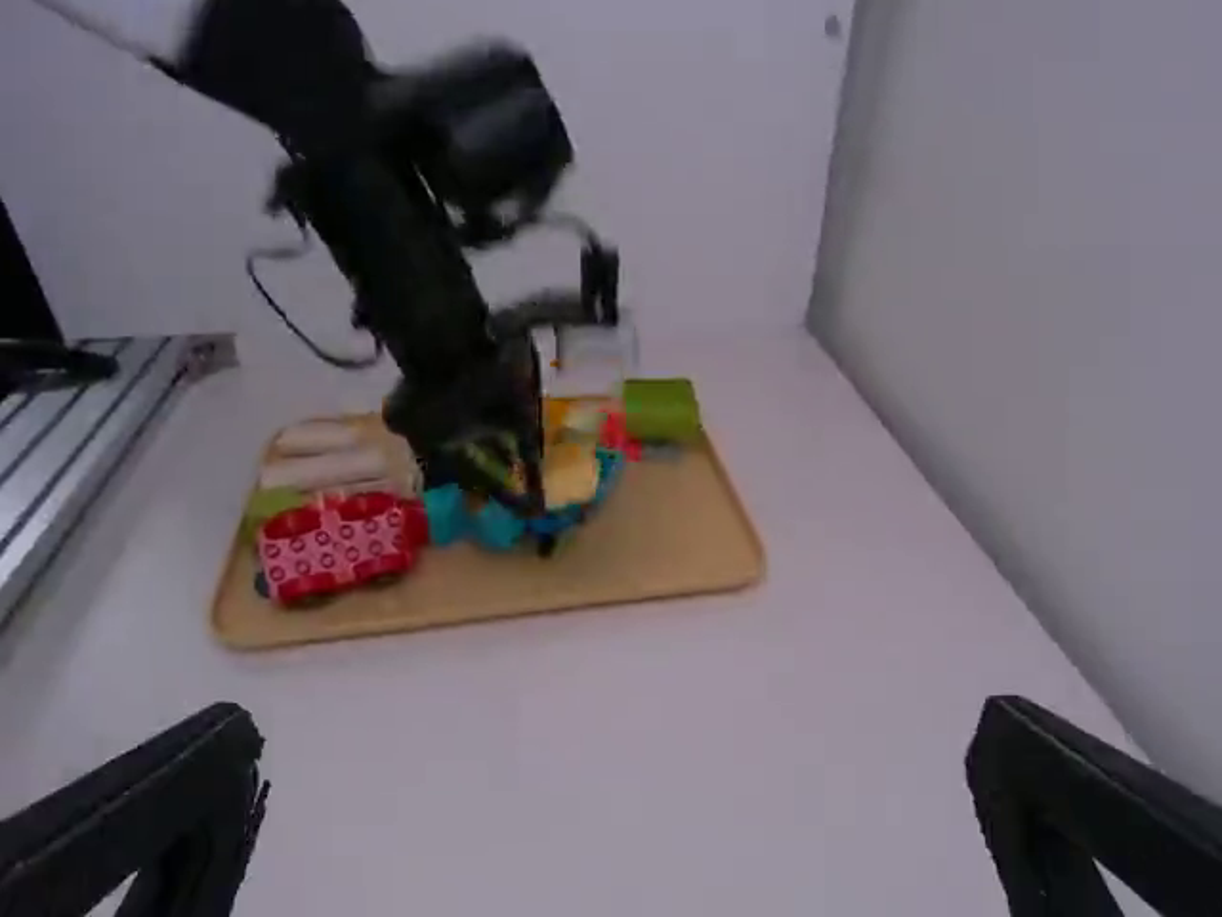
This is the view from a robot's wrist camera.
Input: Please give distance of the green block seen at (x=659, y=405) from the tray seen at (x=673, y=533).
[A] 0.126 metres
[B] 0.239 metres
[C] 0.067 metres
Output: A
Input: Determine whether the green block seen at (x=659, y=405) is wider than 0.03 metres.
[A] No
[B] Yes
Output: B
